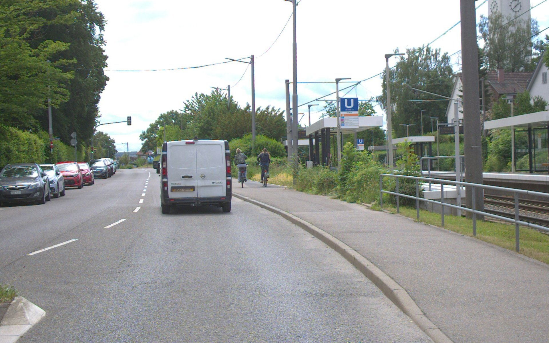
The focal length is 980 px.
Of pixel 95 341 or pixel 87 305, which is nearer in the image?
pixel 95 341

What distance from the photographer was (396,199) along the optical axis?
2623 cm

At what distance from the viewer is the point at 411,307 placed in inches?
365

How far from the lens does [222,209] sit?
27.1 metres

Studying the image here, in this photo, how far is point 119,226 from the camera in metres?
21.2

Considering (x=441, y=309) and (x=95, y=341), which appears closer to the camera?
(x=95, y=341)

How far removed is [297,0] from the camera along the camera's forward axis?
4377 cm

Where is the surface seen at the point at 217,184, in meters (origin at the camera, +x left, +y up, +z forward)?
(1.39, -0.43, 24.88)

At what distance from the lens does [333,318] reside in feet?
29.8

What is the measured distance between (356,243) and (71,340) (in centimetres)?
746

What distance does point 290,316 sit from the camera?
9.27m

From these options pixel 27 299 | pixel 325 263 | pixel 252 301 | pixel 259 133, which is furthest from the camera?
pixel 259 133

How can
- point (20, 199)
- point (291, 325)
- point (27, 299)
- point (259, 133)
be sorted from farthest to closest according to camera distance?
point (259, 133)
point (20, 199)
point (27, 299)
point (291, 325)

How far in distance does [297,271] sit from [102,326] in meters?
4.33

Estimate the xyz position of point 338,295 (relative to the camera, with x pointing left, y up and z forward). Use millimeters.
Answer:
(-712, -1366, 10543)

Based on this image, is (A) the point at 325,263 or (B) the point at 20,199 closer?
(A) the point at 325,263

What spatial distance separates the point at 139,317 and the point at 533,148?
52.3 m

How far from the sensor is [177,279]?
38.8 feet

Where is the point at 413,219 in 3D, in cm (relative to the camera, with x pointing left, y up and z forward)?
(-301, -109, 2105)

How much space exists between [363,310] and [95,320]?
8.47 feet

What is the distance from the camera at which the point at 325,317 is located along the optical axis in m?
9.09

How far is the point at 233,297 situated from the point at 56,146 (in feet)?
219

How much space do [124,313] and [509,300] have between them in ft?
12.3
